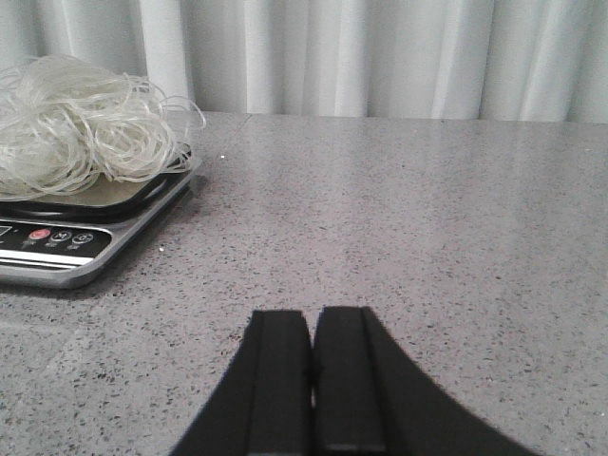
Q: depth from camera for the scale seen at (57, 246)
Give it in centimeters. No need to be exact. Answer in a sentence.
A: Seen from the camera, the scale seen at (57, 246) lies at a depth of 29 cm.
Q: How far is point (392, 254) beyond point (401, 414) as seen from the camera? Give it in centimeters. No need to be exact. Answer in a sentence.
A: Depth-wise, point (392, 254) exceeds point (401, 414) by 25 cm.
Q: How far does the vermicelli seen at (76, 123) lie from the point of view of this shot? Give it in centimeters. No need to be exact. Answer in a sentence.
A: The vermicelli seen at (76, 123) appears at a camera distance of 32 cm.
Q: Which is the closer of the two, point (237, 27) or point (424, 227)? Answer in a sentence.
A: Of point (424, 227) and point (237, 27), the one nearer the lens is point (424, 227).
Q: Please compute the straight-line distance between the vermicelli seen at (76, 123) and the scale seen at (57, 246). Give it in centimeters. No need to be exact. Answer in a sentence.
A: As the crow flies, the vermicelli seen at (76, 123) to the scale seen at (57, 246) is 9 cm.
Q: Depth to point (202, 389), please. Give it in centimeters. No need to be exact. Answer in a sentence.
A: As far as I can tell, point (202, 389) is 21 cm from the camera.
Q: Is the camera more than 20 cm away from point (263, 287)?
A: yes
